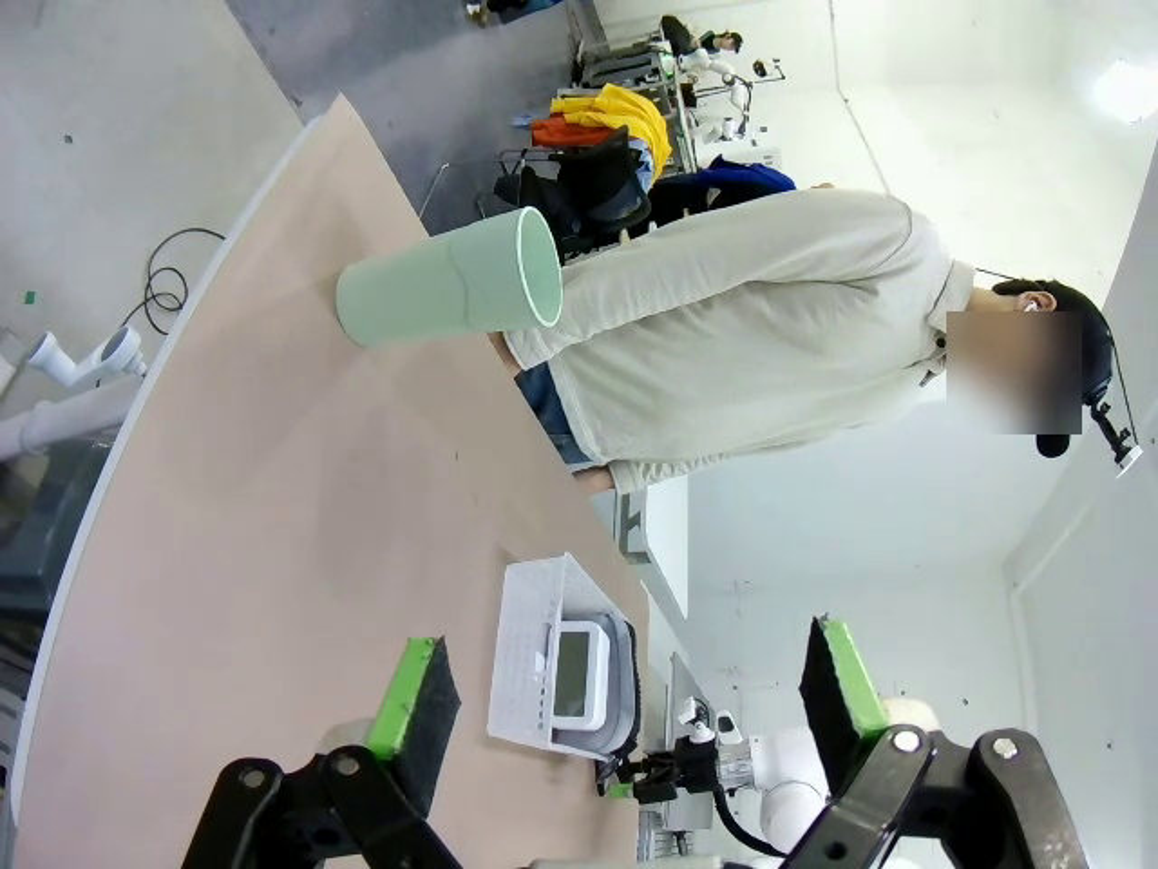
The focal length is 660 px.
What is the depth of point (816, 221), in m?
0.774
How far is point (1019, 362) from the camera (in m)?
0.744
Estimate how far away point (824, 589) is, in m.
3.643
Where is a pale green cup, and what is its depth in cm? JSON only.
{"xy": [489, 276], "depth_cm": 42.3}
